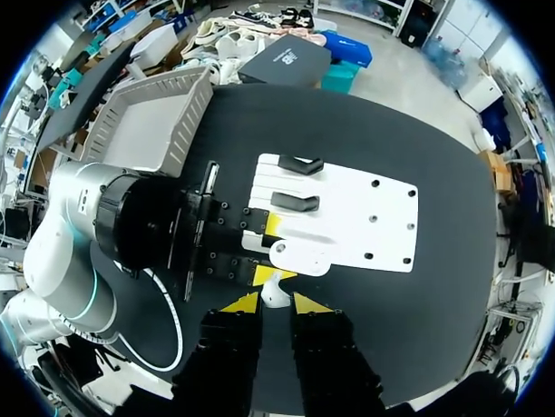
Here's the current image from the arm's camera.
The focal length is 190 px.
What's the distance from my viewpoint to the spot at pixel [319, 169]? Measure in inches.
11 inches

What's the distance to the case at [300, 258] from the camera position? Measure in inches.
6 inches

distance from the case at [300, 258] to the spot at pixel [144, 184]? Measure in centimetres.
13 centimetres

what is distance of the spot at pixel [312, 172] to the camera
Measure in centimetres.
28 centimetres

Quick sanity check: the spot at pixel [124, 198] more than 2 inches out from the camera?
Yes

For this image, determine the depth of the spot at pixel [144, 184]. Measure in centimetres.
11 centimetres

